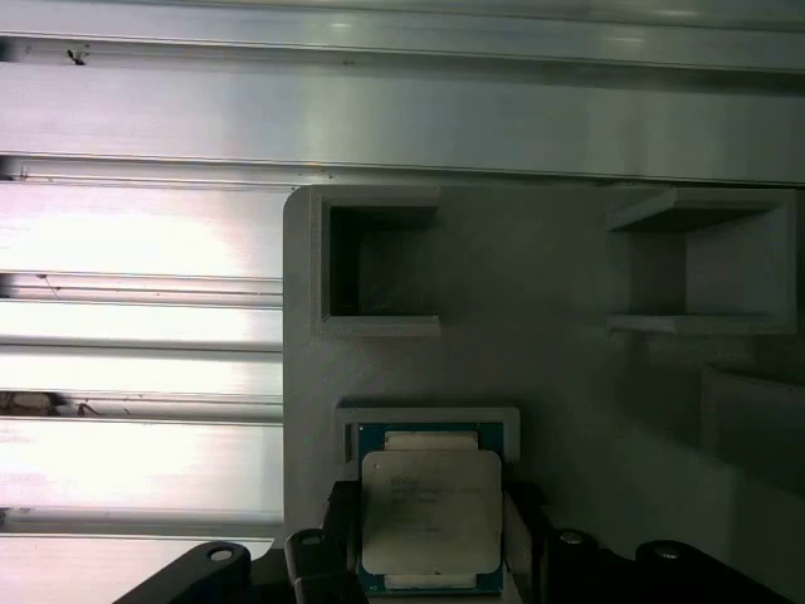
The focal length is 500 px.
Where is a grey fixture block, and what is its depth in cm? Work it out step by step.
Position in the image: (711, 269)
Edge pixels: (629, 261), (795, 261)
Apparent size = 795 − 629 = 166 px
Physical size ≈ 4.6 cm
Distance = focal length × physical size / apparent size = 500 × 4.6 / 166 = 13.9 cm
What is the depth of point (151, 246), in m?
0.169
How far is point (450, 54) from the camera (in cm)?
17.0
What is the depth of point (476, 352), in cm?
16.6
